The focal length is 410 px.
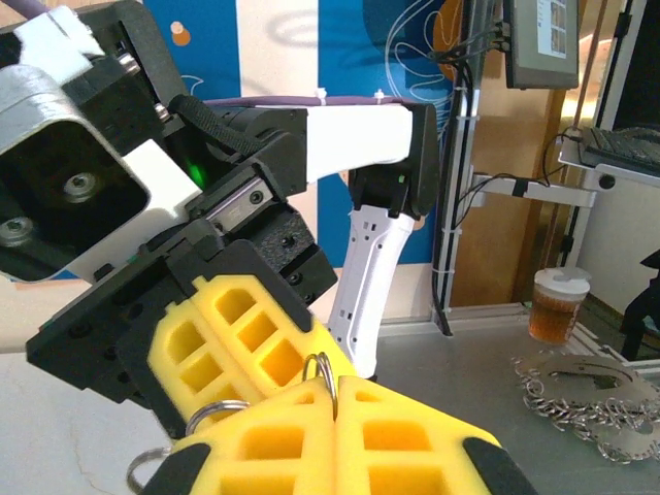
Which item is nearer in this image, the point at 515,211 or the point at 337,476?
the point at 337,476

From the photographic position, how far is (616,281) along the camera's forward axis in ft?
7.48

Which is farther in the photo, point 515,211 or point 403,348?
point 515,211

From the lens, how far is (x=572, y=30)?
703 mm

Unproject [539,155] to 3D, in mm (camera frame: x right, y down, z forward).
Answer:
(493, -216, 949)

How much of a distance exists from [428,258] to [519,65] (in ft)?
1.27

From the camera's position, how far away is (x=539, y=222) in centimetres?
101.5

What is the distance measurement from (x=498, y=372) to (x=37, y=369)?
785 millimetres

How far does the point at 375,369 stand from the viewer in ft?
2.28

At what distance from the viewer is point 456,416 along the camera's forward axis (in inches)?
23.63

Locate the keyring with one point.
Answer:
[322, 373]

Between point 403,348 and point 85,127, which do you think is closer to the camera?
point 85,127

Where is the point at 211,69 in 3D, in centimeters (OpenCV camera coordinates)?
(-18.4, -27.5, 62.6)

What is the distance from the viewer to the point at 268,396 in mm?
107

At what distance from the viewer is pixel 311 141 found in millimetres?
284

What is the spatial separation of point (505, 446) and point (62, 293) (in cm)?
77.0

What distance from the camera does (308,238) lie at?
172 mm

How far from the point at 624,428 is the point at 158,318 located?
0.66m
